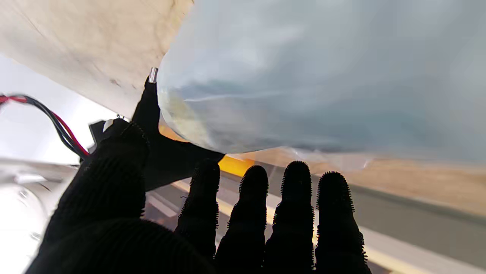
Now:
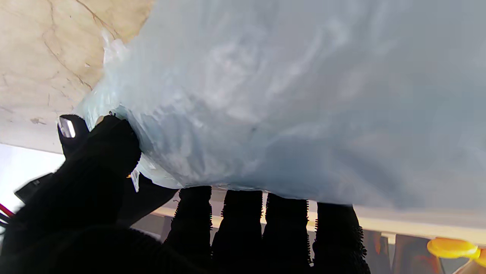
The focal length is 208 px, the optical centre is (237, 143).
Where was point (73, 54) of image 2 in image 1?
[171, 39]
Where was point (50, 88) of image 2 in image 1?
[139, 59]
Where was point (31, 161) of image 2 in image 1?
[92, 114]
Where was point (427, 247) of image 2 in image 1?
out of view
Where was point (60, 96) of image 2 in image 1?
[144, 67]
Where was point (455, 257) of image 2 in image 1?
out of view
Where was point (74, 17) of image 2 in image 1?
[185, 14]
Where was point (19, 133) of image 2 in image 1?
[95, 87]
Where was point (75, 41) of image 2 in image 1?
[177, 30]
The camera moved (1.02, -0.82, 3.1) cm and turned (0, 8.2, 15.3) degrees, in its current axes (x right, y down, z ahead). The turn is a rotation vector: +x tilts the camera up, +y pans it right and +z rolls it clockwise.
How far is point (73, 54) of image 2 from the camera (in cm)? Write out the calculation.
In image 1: (171, 39)
Lens distortion: small
Corrected for the turn = (171, 39) rotated by (0, -8.2, -15.3) degrees = (109, 59)
Disparity in x = 109 - 73 = 36 px
Pixels from centre = 109 - 237 = -128 px
Depth = (focal length * move right - pixels from centre * move ahead) / disparity = (208 * 1.02 - (-128) * 3.1) / 36 = (212.16 - (-396.8)) / 36 = 608.96 / 36 = 16.9 cm
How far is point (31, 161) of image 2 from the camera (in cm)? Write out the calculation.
In image 1: (92, 114)
Lens distortion: small
Corrected for the turn = (92, 114) rotated by (0, -8.2, -15.3) degrees = (40, 159)
Disparity in x = 40 - 31 = 9 px, too small to triangulate
Depth by eye ≈ 76.1 cm
